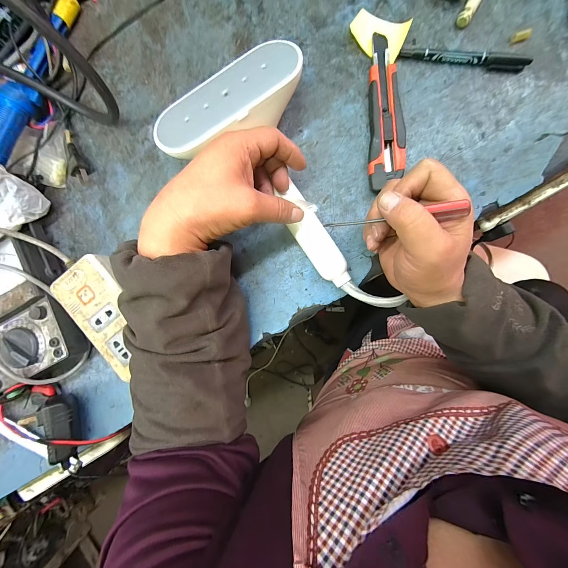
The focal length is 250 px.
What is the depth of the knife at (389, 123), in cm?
28.5
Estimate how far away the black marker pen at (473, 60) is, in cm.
28.2
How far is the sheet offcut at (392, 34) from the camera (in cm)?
28.9
